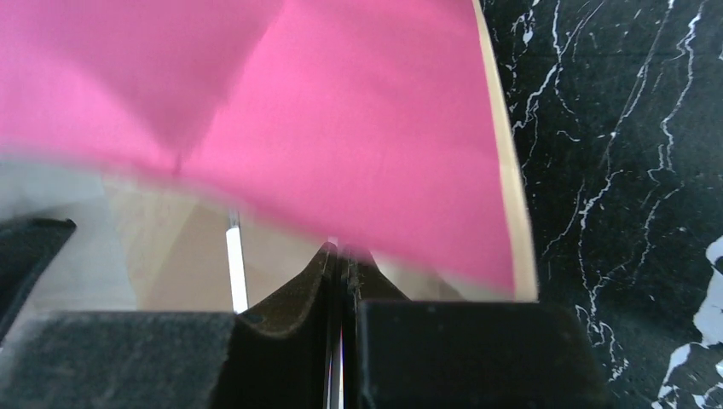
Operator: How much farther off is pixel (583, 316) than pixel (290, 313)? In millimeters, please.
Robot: Approx. 115 millimetres.
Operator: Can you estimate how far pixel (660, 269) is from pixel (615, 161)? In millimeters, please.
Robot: Approx. 54 millimetres.
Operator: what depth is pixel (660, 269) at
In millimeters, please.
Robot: Approx. 165 millimetres.
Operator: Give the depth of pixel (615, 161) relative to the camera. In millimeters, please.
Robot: Approx. 180 millimetres.
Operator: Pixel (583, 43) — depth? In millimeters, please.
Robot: Approx. 193 millimetres.
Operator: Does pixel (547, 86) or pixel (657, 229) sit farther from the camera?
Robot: Pixel (547, 86).
